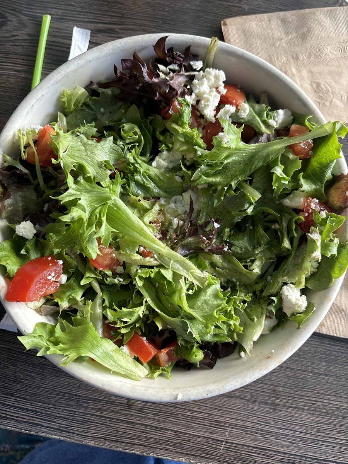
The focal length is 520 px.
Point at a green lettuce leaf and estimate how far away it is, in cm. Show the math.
Pixel: (242, 155)
Endpoints: (195, 172), (331, 126)
Size in pixels = √((331 − 195)² + (172 − 126)²) = 144 px
True size ≈ 8.5 cm
Distance from the camera = focal length × true size ÷ size in pixels = 520 × 8.5 ÷ 144 = 30.7 cm
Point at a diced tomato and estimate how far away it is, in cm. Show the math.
Pixel: (35, 280)
Endpoints: (6, 299), (61, 262)
Size in pixels = √((61 − 6)² + (299 − 262)²) = 66 px
True size ≈ 3.8 cm
Distance from the camera = focal length × true size ÷ size in pixels = 520 × 3.8 ÷ 66 = 29.9 cm
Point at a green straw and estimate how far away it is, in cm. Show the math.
Pixel: (41, 50)
Endpoints: (31, 89), (47, 14)
Size in pixels = √((47 − 31)² + (89 − 14)²) = 77 px
True size ≈ 5.4 cm
Distance from the camera = focal length × true size ÷ size in pixels = 520 × 5.4 ÷ 77 = 36.5 cm
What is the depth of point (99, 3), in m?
0.385
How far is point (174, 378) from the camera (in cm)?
31.4
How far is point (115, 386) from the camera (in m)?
0.298
